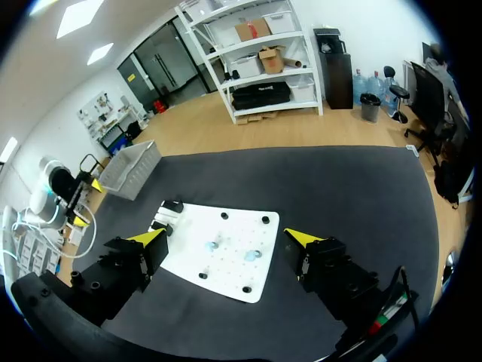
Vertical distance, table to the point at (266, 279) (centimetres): 0.0
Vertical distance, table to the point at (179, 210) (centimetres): 1.7
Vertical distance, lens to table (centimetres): 26.0
